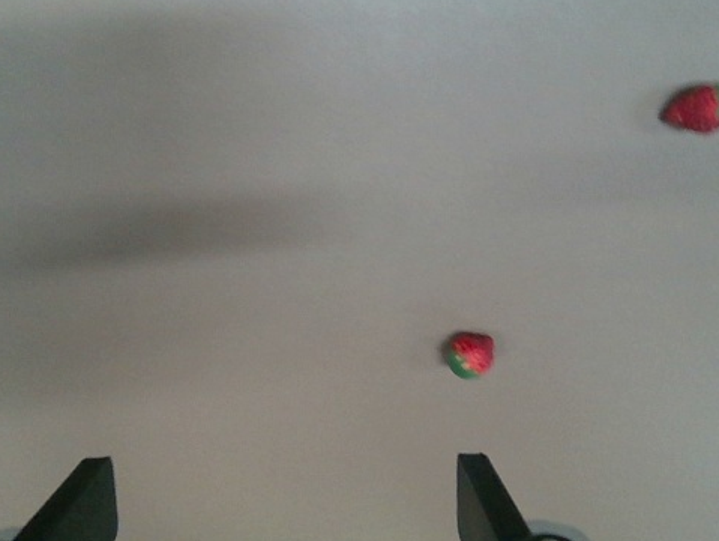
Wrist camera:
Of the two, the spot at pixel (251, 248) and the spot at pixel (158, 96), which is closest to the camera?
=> The spot at pixel (158, 96)
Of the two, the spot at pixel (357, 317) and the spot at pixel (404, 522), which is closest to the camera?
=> The spot at pixel (357, 317)
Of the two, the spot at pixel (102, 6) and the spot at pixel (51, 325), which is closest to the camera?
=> The spot at pixel (102, 6)
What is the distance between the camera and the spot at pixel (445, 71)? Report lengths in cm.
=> About 35.6 centimeters
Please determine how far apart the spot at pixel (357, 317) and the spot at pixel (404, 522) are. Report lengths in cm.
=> About 22.1 centimeters
